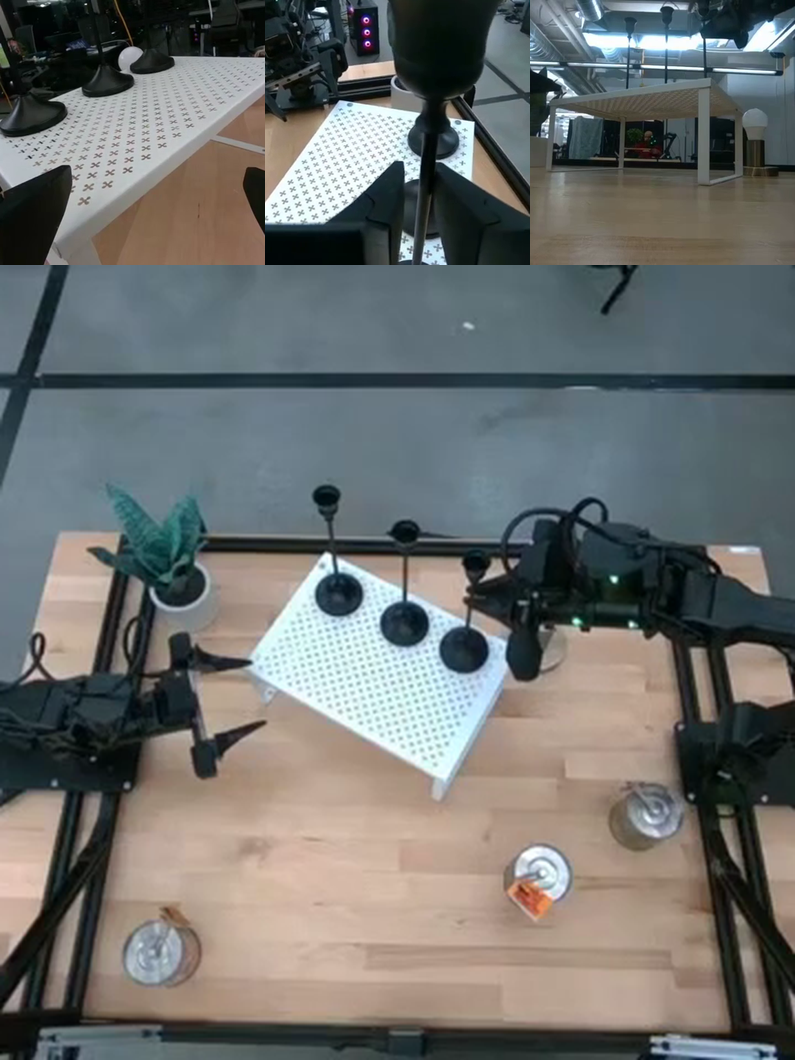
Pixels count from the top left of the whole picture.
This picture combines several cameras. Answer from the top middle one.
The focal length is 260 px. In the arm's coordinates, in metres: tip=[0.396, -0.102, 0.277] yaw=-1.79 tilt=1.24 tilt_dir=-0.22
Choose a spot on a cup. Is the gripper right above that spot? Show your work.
Cup: pixel (440, 37)
Spot straight below the gripper: (421, 173)
Offset right in the picture ≈ 0.002 m
Offset up in the picture ≈ -0.002 m
Picture right, in the arm's axes = (cos(yaw), sin(yaw)) = (cos(-1.79), sin(-1.79)) = (-0.217, -0.976)
Picture up, in the arm's axes = (-sin(yaw), cos(yaw)) = (0.976, -0.217)
Move = offset right × picture right + offset up × picture up = 0.002 × (-0.217, -0.976) + (-0.002) × (0.976, -0.217) = (-0.002, -0.002) m
Target = tip + move = (0.396, -0.102) + (-0.002, -0.002) = (0.394, -0.104) m
Length of the move = √((-0.002)² + (-0.002)²) = 0.003 m
Lined up (within 0.02 m)? 0.003 < 0.02, so yes
